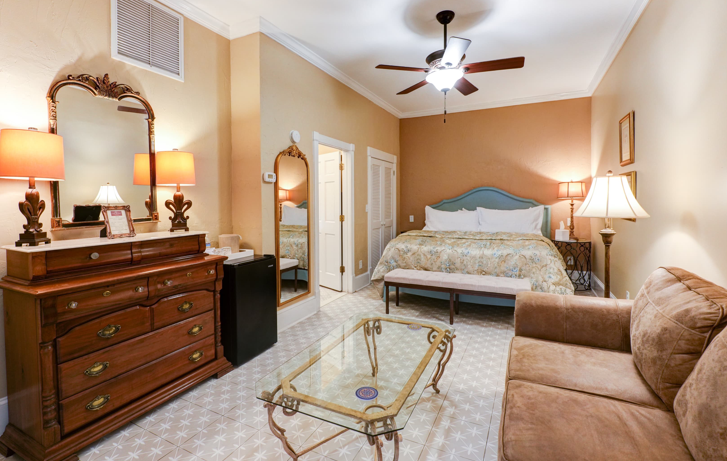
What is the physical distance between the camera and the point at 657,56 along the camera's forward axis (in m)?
2.47

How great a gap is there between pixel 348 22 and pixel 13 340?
3.20 meters

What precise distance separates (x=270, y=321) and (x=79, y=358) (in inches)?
53.3

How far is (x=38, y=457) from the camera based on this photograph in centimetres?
163

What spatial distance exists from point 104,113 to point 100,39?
1.58 ft

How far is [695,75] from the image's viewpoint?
6.23 ft

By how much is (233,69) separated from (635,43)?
3550 millimetres

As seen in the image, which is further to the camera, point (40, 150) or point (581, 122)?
point (581, 122)

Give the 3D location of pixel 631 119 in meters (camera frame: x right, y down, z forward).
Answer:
(2.32, -0.96, 3.00)

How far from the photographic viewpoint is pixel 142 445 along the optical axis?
183 centimetres

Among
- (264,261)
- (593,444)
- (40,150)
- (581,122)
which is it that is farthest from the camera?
(581,122)

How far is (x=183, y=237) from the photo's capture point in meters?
2.36

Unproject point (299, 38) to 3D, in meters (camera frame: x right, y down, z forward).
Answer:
(-0.63, -1.87, 3.34)

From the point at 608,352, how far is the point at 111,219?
113 inches

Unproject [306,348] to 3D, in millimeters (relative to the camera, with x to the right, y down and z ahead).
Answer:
(-342, 704, 2112)

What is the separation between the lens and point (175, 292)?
2232mm

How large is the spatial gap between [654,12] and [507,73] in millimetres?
1835

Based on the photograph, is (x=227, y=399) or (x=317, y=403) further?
(x=227, y=399)

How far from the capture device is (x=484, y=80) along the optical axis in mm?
4577

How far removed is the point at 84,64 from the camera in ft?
7.09

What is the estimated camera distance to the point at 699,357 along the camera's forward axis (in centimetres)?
124

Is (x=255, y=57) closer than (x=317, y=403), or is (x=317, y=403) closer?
(x=317, y=403)

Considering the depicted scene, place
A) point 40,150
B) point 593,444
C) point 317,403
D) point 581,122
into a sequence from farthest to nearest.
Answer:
point 581,122
point 40,150
point 317,403
point 593,444
